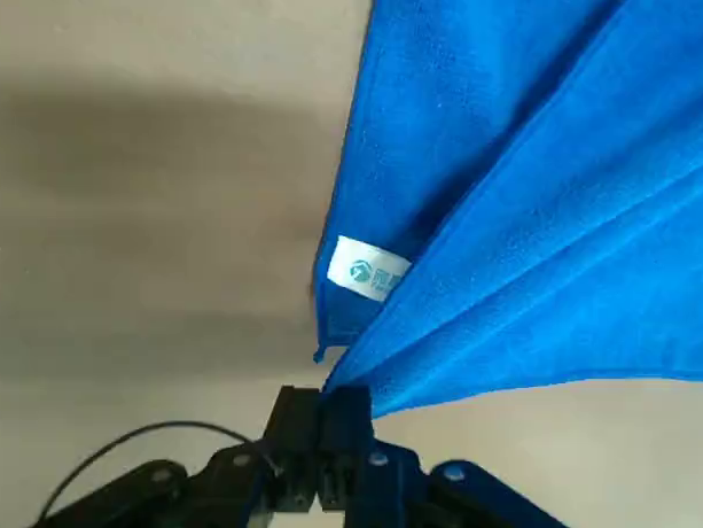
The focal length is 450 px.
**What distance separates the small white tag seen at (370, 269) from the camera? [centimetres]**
About 19.1 centimetres.

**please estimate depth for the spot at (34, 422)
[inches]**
About 7.6 inches.

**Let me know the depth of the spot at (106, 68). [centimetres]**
About 14.3 centimetres.

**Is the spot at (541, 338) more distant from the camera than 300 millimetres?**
No.

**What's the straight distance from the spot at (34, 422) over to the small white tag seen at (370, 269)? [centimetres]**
About 16.3 centimetres.

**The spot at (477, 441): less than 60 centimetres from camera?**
Yes.

